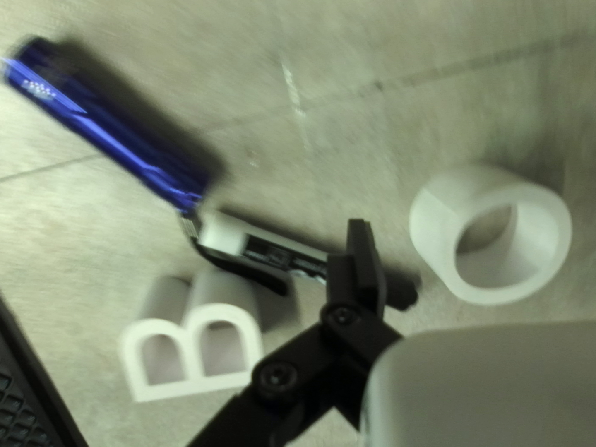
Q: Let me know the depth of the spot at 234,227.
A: 21.6 centimeters
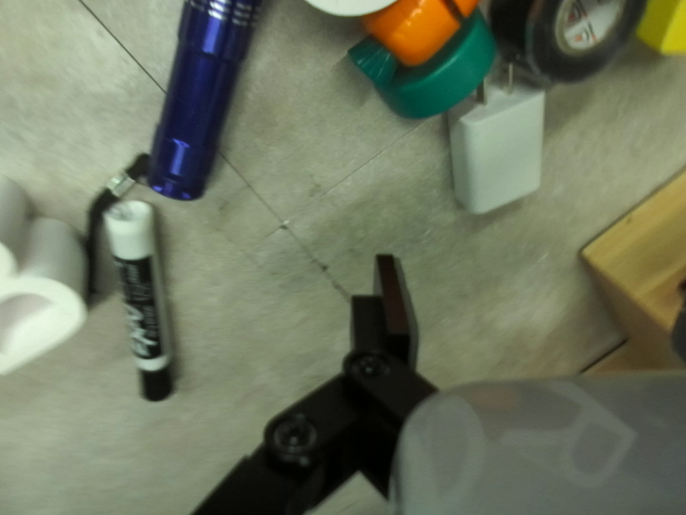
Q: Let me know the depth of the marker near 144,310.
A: 23.1 centimeters
